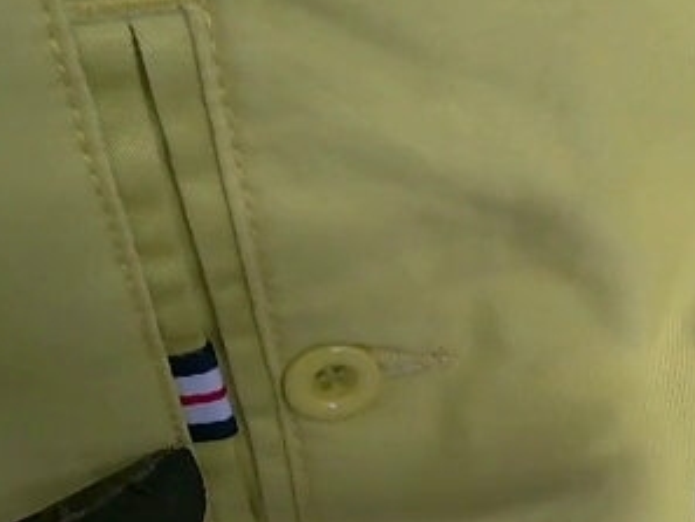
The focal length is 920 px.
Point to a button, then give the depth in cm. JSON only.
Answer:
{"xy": [328, 378], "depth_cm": 15.1}

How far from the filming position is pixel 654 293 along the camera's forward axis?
15.2 cm

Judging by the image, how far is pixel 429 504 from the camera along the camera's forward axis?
0.535 feet

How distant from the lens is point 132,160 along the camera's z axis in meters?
0.132

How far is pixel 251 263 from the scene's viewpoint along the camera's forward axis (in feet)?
0.456

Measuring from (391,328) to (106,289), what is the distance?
4.3 cm

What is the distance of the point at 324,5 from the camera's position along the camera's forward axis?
0.125m

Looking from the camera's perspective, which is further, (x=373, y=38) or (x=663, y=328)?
(x=663, y=328)

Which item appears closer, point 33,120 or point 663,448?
point 33,120

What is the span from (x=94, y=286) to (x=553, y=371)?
0.247 feet

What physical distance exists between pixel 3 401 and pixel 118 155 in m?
0.045

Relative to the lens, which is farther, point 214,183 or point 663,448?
point 663,448

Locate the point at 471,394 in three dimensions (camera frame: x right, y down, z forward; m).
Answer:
(0.021, 0.023, 0.155)

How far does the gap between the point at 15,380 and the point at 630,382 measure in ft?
0.335

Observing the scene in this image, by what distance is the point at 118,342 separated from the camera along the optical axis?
0.476ft

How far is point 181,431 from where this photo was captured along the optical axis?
0.154 metres

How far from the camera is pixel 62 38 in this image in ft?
0.413

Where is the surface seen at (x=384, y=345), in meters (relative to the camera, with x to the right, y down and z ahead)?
(0.006, 0.014, 0.150)
